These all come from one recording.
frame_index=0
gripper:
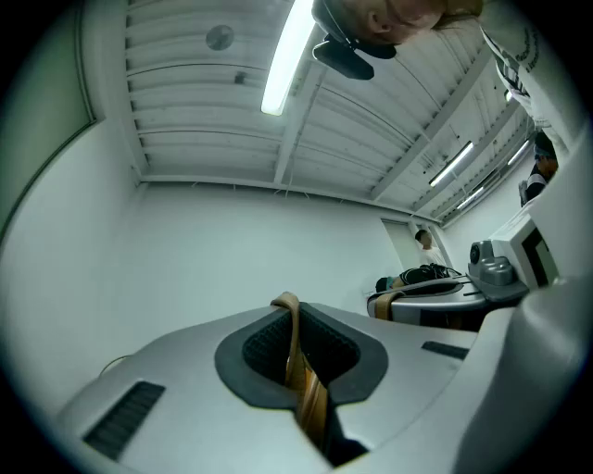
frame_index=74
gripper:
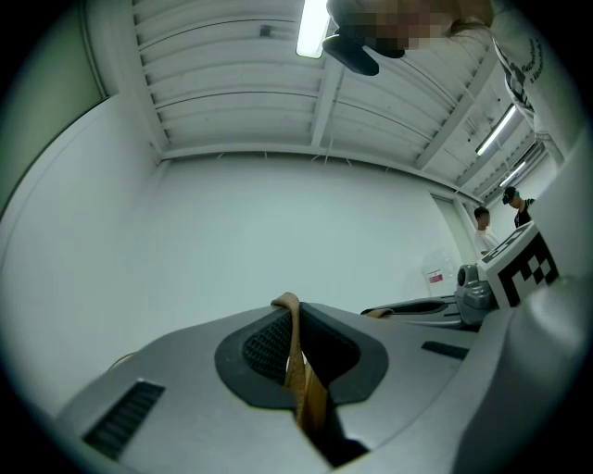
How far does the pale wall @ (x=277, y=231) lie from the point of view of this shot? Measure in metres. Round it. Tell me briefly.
Its depth is about 1.3 m.
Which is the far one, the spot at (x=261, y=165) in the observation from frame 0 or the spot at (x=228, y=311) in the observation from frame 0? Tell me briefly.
The spot at (x=261, y=165) in the observation from frame 0 is further away.
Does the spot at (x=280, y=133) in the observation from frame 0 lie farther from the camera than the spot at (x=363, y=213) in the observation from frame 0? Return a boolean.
false
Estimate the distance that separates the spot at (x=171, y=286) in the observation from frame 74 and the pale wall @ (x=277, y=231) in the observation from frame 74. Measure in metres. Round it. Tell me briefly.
Straight line: 1.1 m.
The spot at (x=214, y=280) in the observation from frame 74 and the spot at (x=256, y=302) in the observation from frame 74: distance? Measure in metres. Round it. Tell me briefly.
I'd say 0.4 m.
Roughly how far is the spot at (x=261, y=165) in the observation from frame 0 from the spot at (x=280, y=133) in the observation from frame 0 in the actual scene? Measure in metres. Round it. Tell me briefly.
I'd say 0.6 m.
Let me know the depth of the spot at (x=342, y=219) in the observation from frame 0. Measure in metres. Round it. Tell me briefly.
Roughly 2.5 m from the viewpoint.
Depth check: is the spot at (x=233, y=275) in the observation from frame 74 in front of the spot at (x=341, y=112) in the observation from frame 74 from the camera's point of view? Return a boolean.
true
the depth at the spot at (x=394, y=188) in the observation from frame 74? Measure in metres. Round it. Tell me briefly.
I'd say 1.9 m.
